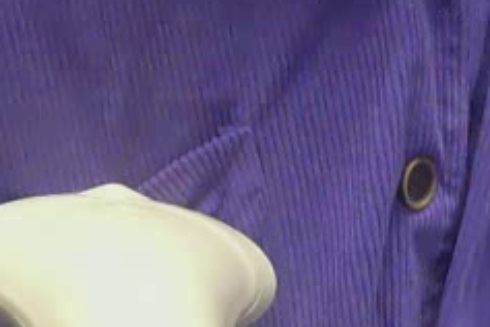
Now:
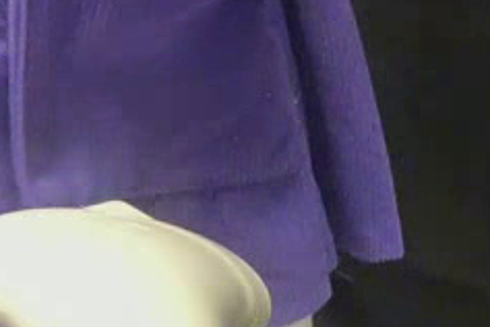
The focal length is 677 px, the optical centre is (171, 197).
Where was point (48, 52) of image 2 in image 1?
[485, 216]
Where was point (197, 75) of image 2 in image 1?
out of view
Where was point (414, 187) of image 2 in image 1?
out of view
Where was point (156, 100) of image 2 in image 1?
out of view
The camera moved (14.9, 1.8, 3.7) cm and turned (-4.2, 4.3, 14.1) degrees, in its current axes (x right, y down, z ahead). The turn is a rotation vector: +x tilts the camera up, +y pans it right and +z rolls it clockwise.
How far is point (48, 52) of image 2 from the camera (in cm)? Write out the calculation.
Same point in image 1: (485, 216)
Lens distortion: too large to triangulate
Depth by eye ≈ 22.9 cm
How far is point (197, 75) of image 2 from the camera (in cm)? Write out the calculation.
Same point in image 1: out of view, so can't triangulate
Depth by eye ≈ 25.5 cm
